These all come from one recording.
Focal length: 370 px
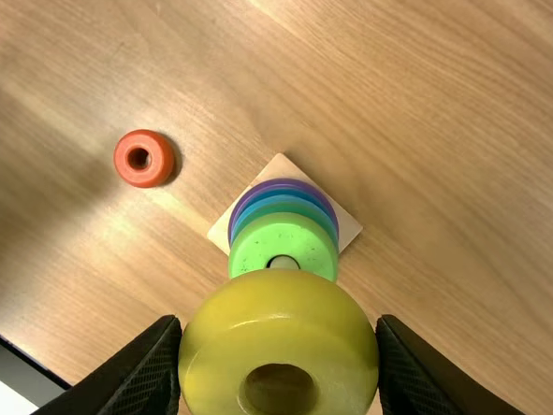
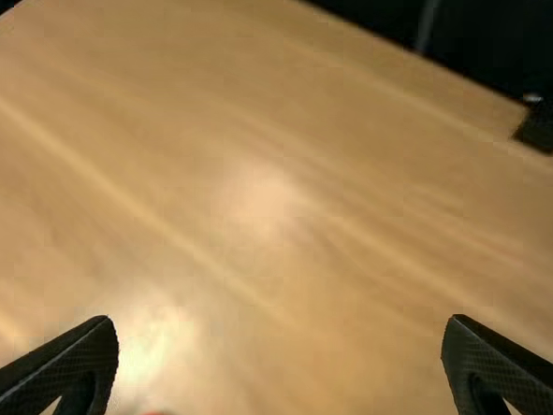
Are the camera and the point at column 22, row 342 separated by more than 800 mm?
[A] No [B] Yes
A
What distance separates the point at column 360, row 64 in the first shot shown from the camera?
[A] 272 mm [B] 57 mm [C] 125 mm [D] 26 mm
A
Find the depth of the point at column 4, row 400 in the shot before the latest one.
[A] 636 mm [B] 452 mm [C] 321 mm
C
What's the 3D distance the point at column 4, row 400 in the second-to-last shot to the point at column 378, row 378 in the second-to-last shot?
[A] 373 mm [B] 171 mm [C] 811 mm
A
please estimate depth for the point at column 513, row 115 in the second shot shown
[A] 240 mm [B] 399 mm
B
